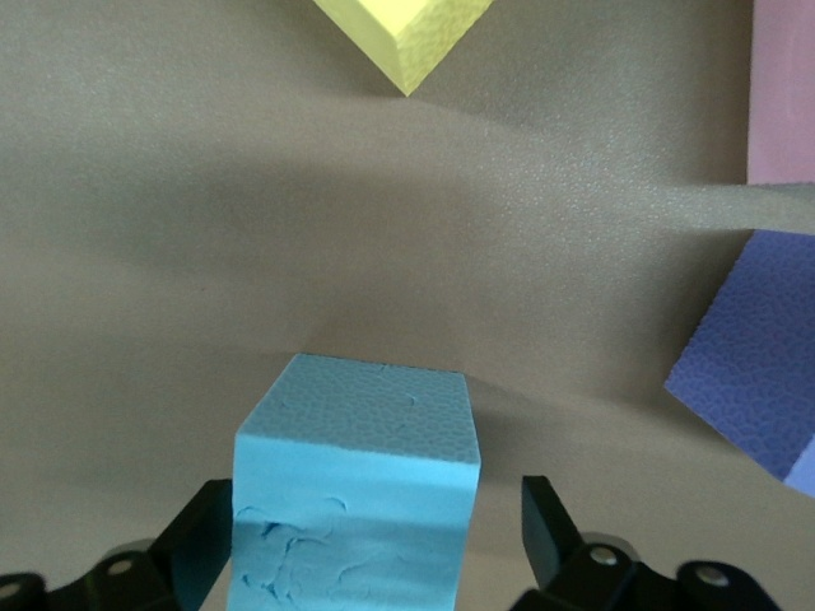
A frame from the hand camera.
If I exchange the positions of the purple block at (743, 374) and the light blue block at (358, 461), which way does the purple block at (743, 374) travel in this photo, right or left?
left
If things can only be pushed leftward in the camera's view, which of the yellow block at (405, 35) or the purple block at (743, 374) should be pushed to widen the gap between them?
the yellow block
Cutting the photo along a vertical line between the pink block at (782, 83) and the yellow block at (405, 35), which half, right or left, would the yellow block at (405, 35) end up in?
left
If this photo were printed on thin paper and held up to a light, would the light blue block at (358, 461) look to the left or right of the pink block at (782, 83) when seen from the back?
right
